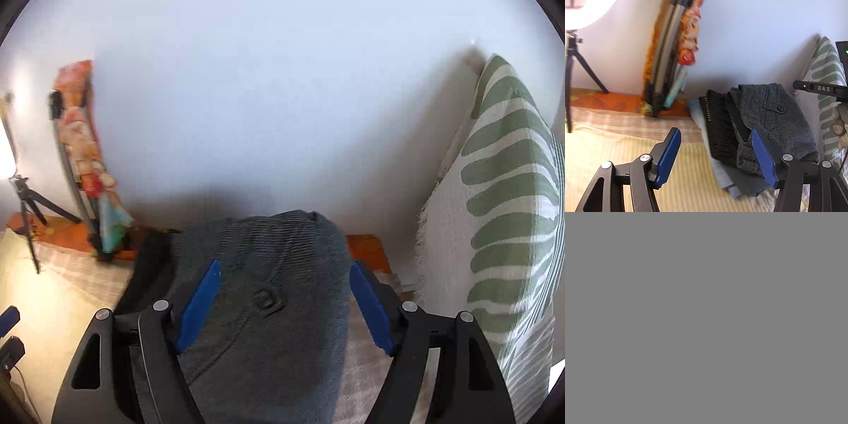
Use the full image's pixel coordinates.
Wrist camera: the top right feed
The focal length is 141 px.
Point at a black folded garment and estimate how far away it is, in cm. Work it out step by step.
Location: (719, 124)
Endpoints: (707, 131), (732, 126)
Size in the image = √((732 − 707)² + (131 − 126)²) = 25 px
Real size ≈ 5.3 cm
Distance from the camera = focal length × real size ÷ size in the image = 141 × 5.3 ÷ 25 = 29.9 cm
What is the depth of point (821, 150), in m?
0.38
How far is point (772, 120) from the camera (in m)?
0.30
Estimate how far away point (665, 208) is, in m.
0.16
